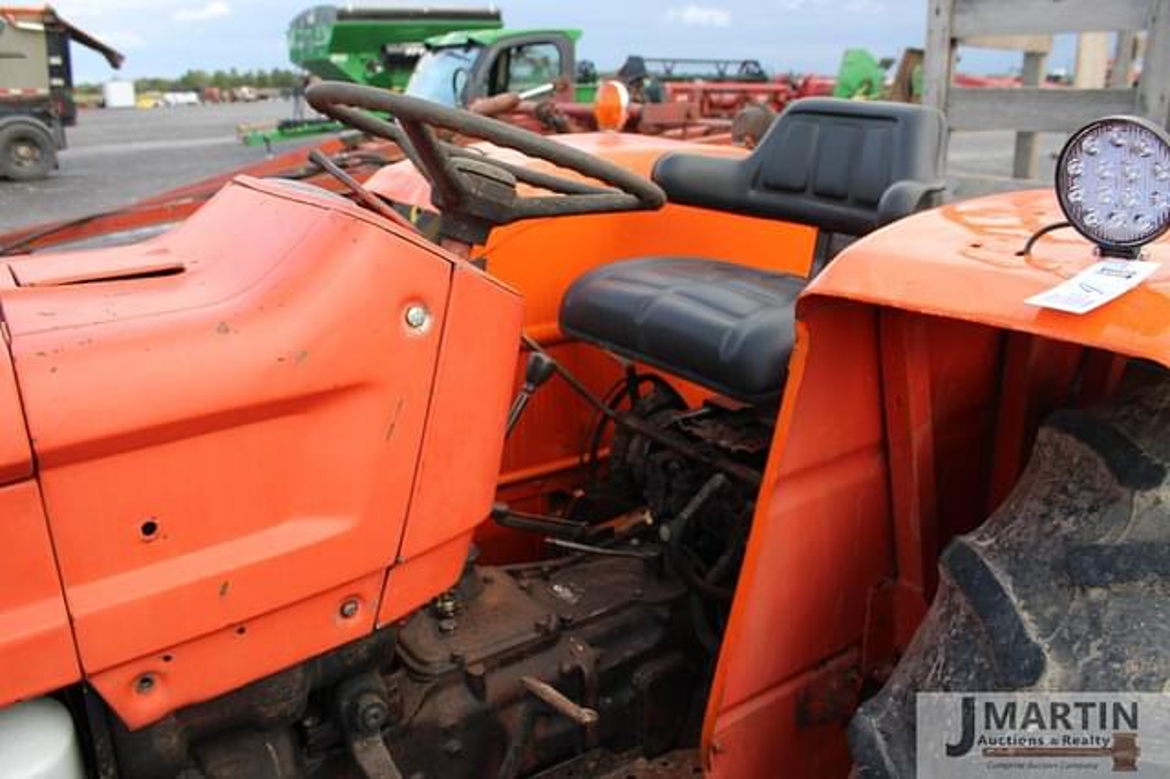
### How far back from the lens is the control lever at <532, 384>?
2.46 m

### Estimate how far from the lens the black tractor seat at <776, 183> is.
2.95 m

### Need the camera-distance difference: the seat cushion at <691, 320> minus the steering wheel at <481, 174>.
0.50 m

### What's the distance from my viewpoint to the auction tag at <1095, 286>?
1.73 m

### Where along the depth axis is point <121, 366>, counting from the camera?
1.70 m

